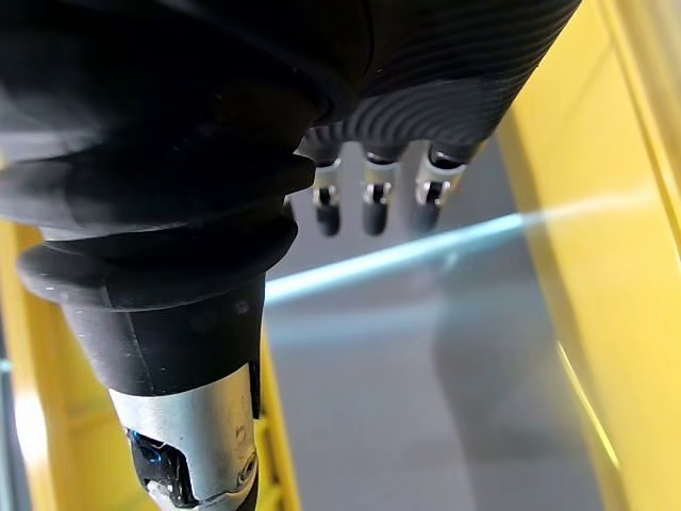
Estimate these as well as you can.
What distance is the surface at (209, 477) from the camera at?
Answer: ~3.3 in
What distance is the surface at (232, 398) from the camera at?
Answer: ~3.2 in
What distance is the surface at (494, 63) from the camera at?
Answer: ~3.1 in
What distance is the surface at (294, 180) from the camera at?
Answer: ~2.7 in
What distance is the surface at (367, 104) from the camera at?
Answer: ~3.5 in
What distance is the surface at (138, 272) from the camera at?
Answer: ~2.2 in
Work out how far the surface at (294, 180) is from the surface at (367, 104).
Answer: ~1.5 in
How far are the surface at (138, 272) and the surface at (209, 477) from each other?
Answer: ~2.3 in
